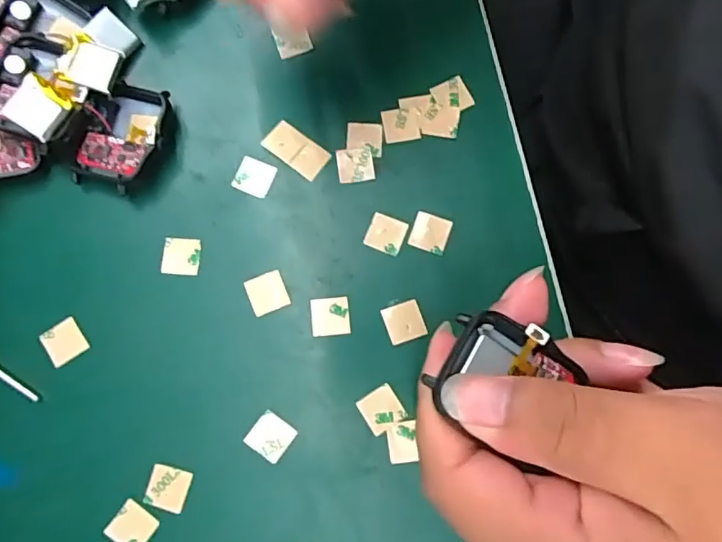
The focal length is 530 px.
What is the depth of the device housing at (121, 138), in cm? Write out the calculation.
Opposite edges: (148, 89), (121, 195)
Actual span ≈ 4.6 cm
Apparent span = sqrt((148 - 121)^2 + (195 - 89)^2) = 109 px
Depth = focal length * actual span / apparent span = 530 * 4.6 / 109 = 22.4 cm
